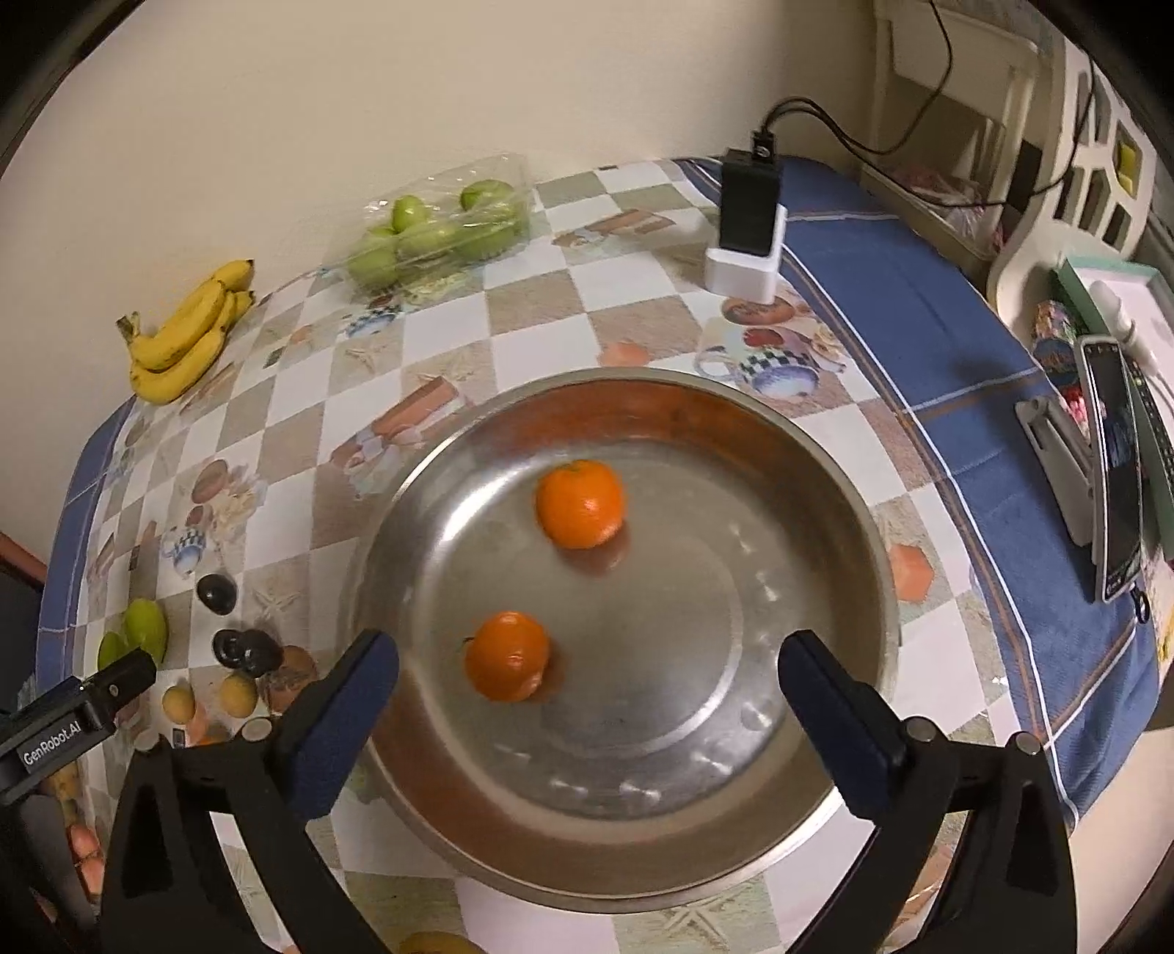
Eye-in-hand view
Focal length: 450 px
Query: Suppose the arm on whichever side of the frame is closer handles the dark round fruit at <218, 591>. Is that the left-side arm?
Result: yes
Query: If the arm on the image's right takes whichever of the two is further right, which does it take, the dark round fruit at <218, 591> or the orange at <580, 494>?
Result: the orange
